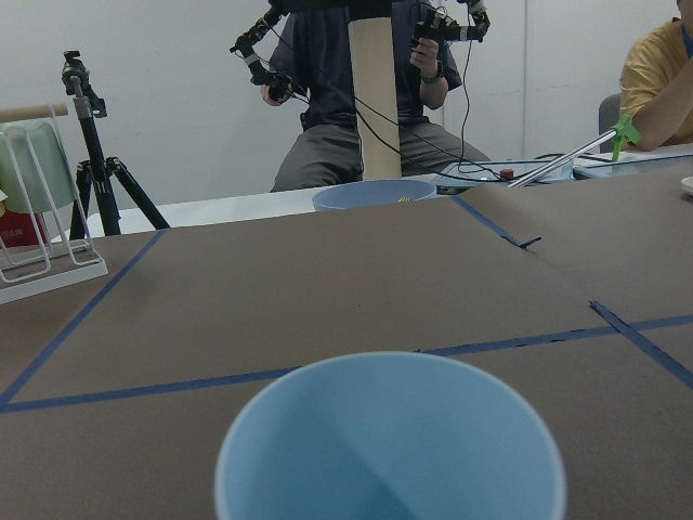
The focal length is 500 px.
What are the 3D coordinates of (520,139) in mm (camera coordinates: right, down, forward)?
(898, -642, 2613)

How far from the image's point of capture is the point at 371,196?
87.6cm

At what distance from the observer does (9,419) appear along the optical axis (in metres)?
0.302

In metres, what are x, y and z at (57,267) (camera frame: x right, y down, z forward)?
(-0.308, 0.004, 0.536)

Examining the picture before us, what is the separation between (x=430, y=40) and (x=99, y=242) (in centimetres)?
108.0

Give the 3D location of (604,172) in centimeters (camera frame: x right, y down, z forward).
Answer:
(54.1, -18.9, 105.6)

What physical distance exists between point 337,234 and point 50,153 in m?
0.316

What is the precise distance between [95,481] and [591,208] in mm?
549

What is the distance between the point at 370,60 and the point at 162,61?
57.86 inches

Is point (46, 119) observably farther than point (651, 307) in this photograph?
Yes

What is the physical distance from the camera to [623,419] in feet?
0.813

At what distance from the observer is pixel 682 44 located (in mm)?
1416

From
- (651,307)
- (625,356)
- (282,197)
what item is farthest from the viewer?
(282,197)

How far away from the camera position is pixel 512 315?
14.15 inches

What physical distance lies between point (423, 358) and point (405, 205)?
0.490 meters

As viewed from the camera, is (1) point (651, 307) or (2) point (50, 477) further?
(1) point (651, 307)

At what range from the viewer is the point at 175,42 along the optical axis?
7.411 ft

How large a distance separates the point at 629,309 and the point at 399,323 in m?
0.160

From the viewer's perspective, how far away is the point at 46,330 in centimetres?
41.9

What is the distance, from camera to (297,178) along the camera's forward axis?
1400 mm

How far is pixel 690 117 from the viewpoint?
1465 millimetres

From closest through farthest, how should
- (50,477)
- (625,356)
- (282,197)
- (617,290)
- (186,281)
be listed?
(50,477)
(625,356)
(617,290)
(186,281)
(282,197)
